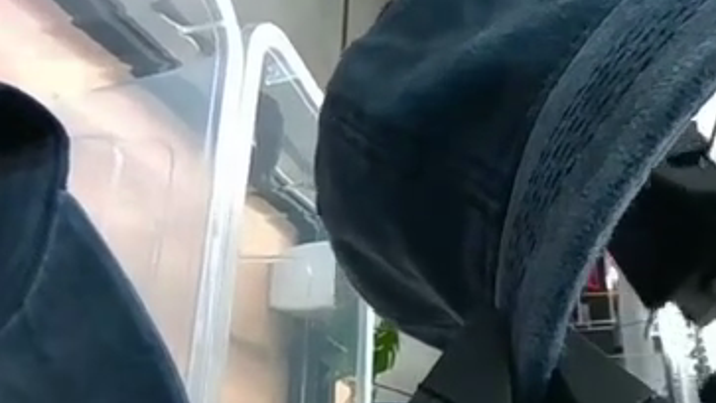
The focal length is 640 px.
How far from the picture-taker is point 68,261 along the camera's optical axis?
23.3 centimetres

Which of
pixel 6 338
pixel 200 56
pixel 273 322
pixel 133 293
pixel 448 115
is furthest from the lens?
pixel 273 322

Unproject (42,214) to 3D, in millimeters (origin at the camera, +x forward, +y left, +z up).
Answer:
(243, 108, -5)

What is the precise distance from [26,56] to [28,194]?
165 mm

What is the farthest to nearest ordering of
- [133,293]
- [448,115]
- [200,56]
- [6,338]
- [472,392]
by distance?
[200,56] > [133,293] > [6,338] > [448,115] > [472,392]

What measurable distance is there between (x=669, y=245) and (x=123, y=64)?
0.38 meters

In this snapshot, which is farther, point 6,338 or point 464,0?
point 6,338

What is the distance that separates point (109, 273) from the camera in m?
0.24

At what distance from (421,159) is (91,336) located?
0.14 meters

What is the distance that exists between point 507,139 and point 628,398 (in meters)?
0.05

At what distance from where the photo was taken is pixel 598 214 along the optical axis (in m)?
0.08

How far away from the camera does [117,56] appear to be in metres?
0.45

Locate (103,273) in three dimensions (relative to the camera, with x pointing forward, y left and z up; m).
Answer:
(0.239, 0.087, -0.026)

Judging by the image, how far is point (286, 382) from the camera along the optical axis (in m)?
0.62

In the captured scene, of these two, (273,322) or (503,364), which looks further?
(273,322)

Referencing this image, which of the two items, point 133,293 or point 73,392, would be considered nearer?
point 73,392

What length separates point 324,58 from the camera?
338.4cm

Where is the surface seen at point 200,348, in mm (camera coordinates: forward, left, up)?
(238, 55, -53)

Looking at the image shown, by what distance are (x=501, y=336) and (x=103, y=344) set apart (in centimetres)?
16.6

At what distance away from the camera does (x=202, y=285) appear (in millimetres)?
247

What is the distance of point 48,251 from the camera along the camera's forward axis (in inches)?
9.09

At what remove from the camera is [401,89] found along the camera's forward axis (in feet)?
0.43

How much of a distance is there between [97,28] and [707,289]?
1.258 feet
